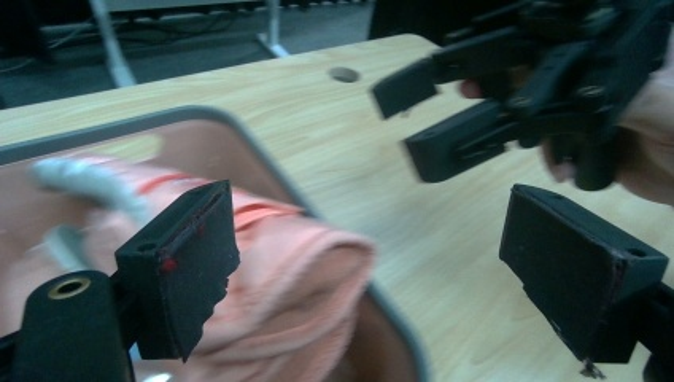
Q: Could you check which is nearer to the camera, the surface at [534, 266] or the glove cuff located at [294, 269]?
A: The surface at [534, 266].
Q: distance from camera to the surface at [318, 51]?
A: About 58.1 cm.
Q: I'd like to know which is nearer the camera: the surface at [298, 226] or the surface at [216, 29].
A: The surface at [298, 226].
